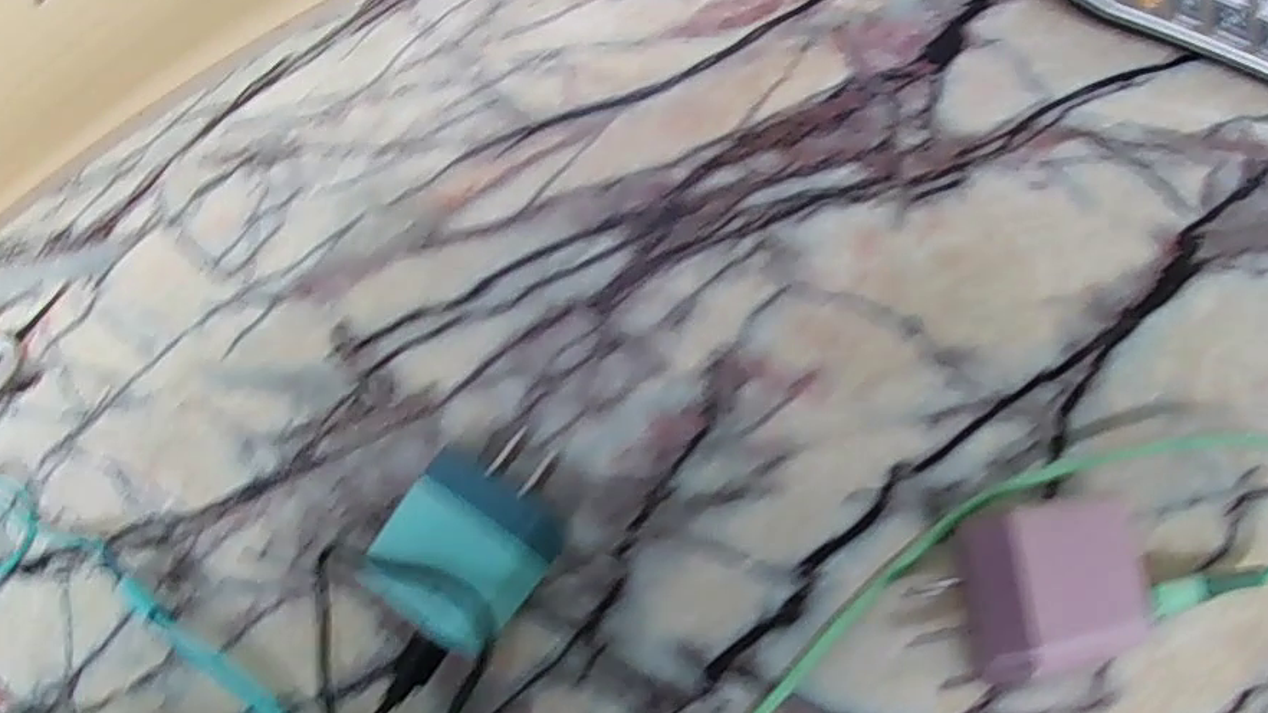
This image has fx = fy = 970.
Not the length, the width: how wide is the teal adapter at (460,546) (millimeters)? 45 mm
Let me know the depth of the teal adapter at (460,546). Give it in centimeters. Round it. 26 cm
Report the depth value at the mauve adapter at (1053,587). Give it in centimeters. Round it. 21 cm
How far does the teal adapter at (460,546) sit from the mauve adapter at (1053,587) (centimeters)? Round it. 15 cm
